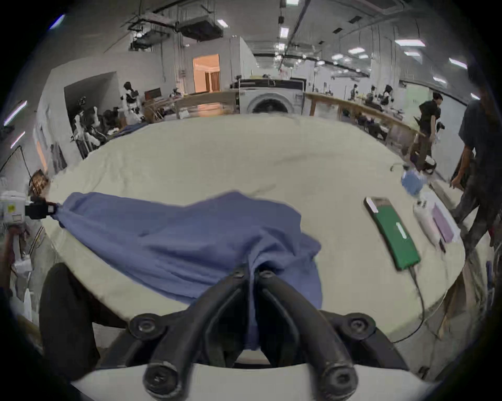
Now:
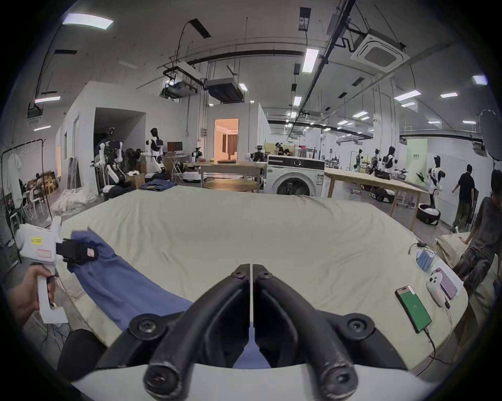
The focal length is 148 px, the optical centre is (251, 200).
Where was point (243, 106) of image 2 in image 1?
[222, 41]
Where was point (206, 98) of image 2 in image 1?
[180, 39]
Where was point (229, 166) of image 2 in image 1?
[202, 96]
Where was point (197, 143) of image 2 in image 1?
[176, 85]
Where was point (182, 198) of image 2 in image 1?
[148, 132]
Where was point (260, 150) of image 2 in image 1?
[239, 80]
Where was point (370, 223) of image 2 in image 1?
[346, 136]
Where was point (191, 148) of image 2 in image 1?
[169, 91]
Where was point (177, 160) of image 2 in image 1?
[157, 106]
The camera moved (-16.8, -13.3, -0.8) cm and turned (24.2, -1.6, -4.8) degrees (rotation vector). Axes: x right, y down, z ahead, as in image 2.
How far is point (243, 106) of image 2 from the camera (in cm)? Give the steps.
Same point in image 1: (222, 41)
Lens distortion: too large to triangulate
Depth by eye: about 560.1 cm
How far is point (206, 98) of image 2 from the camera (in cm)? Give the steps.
Same point in image 1: (180, 39)
Lens distortion: too large to triangulate
Depth by eye: about 535.2 cm
